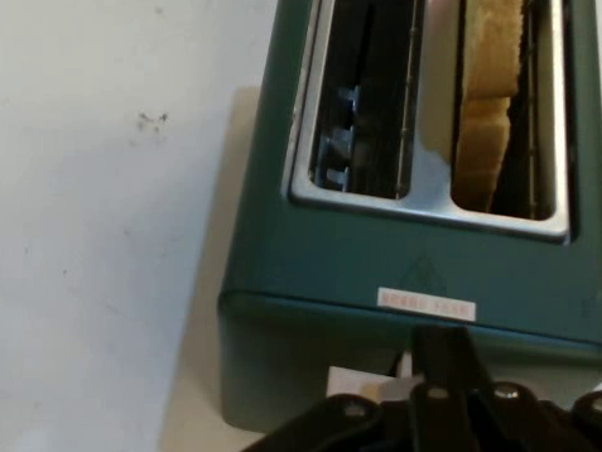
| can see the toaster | Yes. |
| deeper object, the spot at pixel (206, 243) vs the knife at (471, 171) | Knife not found. |
